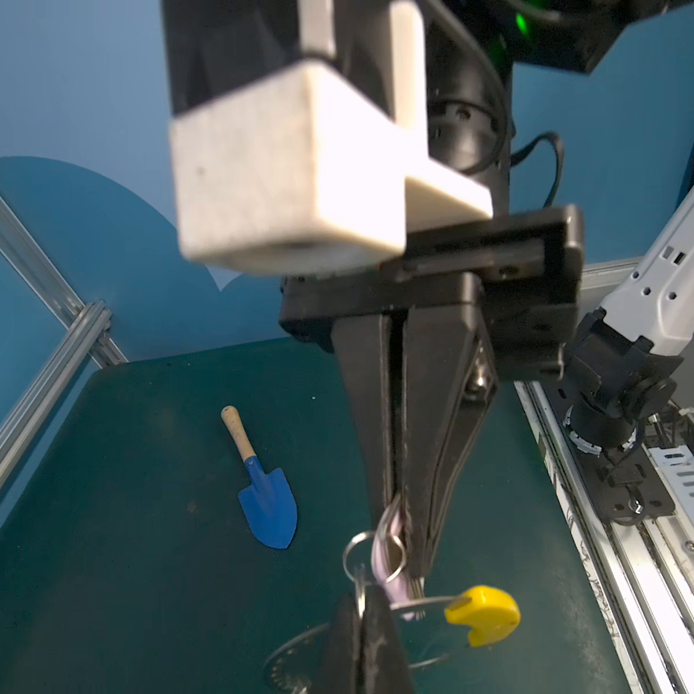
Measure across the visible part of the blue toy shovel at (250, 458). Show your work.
Real span ≈ 19.7 cm
Edge pixels: (230, 406), (285, 548)
Span in pixels = √((285 − 230)² + (548 − 406)²) = 152 px
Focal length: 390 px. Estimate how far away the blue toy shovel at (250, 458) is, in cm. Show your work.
Depth = focal length × real span / span in pixels = 390 × 19.7 / 152 = 50.5 cm
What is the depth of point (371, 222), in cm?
6.3
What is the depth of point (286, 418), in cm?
55.4
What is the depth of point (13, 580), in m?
0.47
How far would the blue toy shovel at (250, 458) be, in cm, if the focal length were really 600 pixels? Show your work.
Depth = focal length × real span / span in pixels = 600 × 19.7 / 152 = 77.8 cm
